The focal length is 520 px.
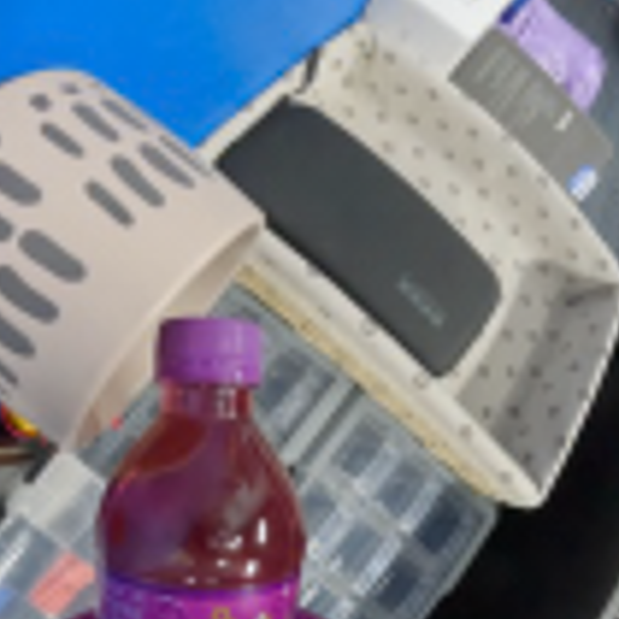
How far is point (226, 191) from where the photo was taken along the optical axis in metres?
0.14

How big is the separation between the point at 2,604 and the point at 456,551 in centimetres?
36.2

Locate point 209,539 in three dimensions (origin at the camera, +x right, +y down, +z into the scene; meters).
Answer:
(-0.019, 0.045, 0.094)

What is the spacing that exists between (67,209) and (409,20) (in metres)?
0.40

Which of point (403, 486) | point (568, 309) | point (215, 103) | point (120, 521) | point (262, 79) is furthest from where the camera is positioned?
point (568, 309)

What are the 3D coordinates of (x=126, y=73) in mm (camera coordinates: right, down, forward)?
(-68, -101, 189)

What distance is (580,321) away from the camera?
1.469 ft

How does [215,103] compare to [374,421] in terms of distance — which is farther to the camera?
[374,421]

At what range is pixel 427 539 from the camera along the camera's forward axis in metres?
0.40

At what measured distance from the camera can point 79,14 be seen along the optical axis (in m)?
0.13

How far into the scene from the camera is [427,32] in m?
0.39

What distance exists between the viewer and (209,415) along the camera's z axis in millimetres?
110

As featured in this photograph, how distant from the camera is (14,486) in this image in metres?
0.26

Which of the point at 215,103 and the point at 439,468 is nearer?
the point at 215,103

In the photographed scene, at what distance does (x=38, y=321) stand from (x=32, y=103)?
2.42 inches

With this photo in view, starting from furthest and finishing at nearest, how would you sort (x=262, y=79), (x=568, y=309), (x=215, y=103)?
(x=568, y=309)
(x=262, y=79)
(x=215, y=103)

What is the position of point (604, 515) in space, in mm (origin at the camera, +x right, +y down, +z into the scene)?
(276, 161, 376)

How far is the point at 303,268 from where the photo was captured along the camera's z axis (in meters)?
0.33

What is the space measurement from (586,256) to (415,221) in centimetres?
20.7

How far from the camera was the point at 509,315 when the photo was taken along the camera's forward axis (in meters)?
0.46

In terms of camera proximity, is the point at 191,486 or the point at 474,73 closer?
the point at 191,486

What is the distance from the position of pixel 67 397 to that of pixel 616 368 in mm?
617

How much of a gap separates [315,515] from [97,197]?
1.087 ft
